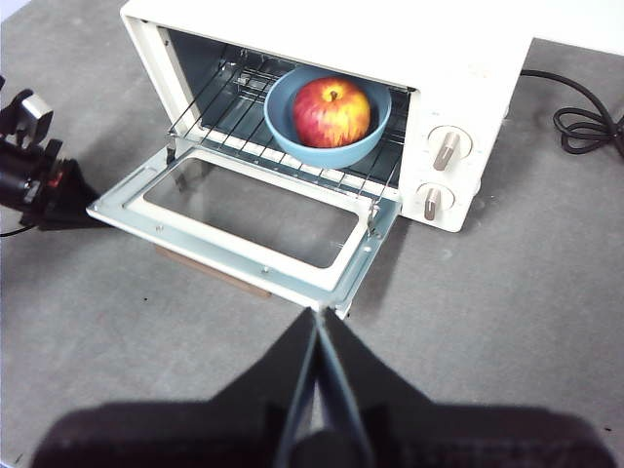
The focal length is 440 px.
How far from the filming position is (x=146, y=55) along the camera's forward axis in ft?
1.45

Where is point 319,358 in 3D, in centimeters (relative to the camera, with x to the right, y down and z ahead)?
(0.0, 3.2, 11.1)

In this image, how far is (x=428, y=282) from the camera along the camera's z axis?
46.6 cm

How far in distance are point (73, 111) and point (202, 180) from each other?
24.7 cm

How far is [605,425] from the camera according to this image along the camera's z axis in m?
0.38

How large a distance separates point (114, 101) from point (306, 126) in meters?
0.39

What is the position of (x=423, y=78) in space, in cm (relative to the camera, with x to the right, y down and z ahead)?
(7.8, -11.5, 32.9)

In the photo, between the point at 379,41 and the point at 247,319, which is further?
the point at 247,319

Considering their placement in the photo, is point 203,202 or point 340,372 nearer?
point 340,372

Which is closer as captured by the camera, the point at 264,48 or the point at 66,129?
the point at 264,48

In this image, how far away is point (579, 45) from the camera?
0.65 m

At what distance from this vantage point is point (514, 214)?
0.50 metres

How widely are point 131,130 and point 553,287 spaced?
56.2 cm

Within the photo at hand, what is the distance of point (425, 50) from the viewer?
0.35 meters

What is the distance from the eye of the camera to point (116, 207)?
44.9 cm

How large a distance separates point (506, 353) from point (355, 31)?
1.064 feet

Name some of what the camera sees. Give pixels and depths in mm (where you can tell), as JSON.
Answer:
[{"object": "wire rack", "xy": [245, 117]}, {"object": "red apple", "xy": [331, 112], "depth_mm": 395}]

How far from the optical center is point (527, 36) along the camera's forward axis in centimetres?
35.0
